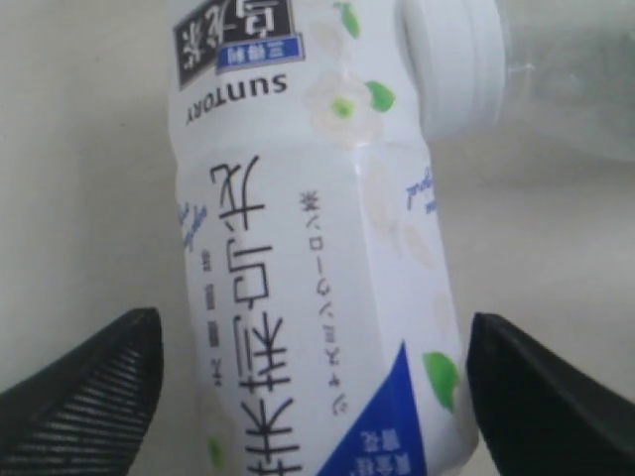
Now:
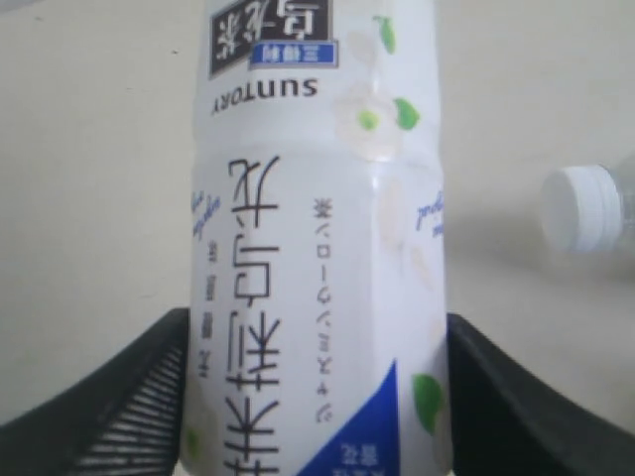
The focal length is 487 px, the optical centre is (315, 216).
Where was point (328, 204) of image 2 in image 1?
moved
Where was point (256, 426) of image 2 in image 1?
moved
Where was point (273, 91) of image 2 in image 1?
moved
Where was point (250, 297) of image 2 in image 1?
moved
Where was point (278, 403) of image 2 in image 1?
moved
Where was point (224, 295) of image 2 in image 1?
moved
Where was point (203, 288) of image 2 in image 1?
moved
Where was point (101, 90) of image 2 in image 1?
out of view
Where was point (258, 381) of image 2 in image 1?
moved
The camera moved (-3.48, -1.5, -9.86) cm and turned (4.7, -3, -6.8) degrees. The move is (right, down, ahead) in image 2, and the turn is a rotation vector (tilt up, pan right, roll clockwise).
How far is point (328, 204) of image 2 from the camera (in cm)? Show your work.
In image 1: it moved, so can't triangulate
Depth by eye ≈ 9.8 cm
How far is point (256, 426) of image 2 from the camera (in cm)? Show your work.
In image 1: it moved, so can't triangulate
Depth by eye ≈ 9.2 cm
